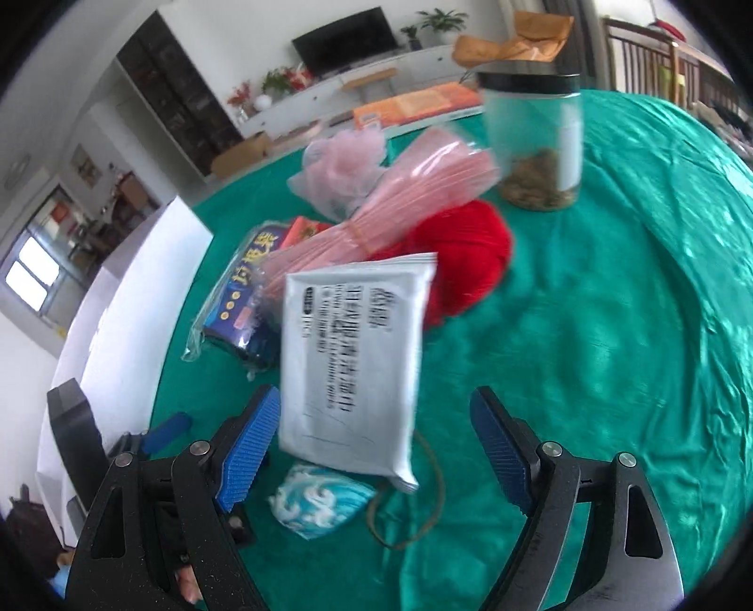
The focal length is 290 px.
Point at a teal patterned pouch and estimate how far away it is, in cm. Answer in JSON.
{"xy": [319, 505], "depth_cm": 11.7}
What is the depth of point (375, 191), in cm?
17.6
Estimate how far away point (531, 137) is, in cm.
15.7
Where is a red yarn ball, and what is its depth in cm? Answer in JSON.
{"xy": [461, 254], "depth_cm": 14.7}
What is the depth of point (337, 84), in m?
2.002
